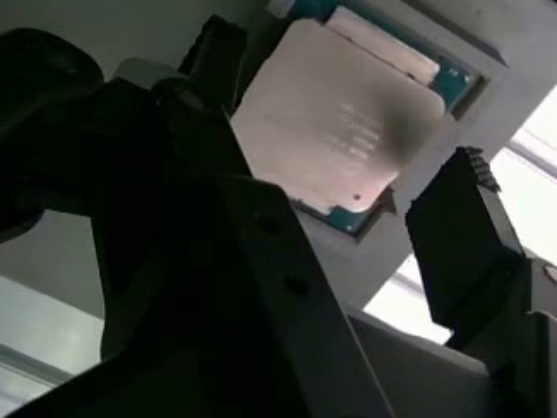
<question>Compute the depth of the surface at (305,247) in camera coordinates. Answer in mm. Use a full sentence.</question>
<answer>The surface at (305,247) lies at roughly 89 millimeters from the camera.</answer>
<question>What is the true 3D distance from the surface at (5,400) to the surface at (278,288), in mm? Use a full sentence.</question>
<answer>Measured point to point, the surface at (5,400) and the surface at (278,288) are 206 millimeters apart.</answer>
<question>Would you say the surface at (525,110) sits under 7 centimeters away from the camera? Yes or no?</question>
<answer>No.</answer>
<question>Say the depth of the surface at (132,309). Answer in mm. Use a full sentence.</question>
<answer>The camera sees the surface at (132,309) at a depth of 99 millimeters.</answer>
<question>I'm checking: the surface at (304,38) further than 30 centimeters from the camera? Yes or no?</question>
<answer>No.</answer>
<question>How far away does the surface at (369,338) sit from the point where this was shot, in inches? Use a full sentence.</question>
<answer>The range from the camera to the surface at (369,338) is 3.5 inches.</answer>
